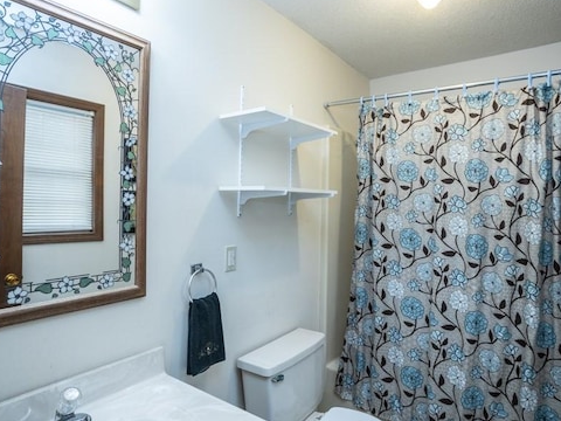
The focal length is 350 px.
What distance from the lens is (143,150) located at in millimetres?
1230

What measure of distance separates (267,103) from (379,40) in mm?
862

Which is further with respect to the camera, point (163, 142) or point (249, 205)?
point (249, 205)

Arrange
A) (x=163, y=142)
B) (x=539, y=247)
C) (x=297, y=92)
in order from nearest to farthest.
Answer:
(x=163, y=142)
(x=539, y=247)
(x=297, y=92)

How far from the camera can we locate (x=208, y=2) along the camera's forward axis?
1474 mm

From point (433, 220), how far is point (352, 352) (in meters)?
0.95

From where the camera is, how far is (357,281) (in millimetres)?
2192

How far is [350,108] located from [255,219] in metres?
1.25

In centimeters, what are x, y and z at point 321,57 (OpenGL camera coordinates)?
(26, 95, -219)

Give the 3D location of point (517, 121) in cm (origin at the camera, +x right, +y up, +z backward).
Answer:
(118, 45, -175)

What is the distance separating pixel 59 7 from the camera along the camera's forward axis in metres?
1.03

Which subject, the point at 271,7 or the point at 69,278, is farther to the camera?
the point at 271,7

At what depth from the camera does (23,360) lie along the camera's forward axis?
99 cm

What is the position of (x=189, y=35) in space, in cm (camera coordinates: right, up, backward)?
(-36, 70, -141)

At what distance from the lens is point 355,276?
2.20 meters

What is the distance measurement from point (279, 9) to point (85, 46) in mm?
1065

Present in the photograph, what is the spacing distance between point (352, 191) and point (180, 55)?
62.8 inches

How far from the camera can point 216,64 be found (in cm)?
152

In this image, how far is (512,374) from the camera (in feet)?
5.70

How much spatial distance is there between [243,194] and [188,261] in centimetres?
38

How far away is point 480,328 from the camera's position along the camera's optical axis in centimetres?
180

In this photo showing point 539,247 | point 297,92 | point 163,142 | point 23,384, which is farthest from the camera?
point 297,92
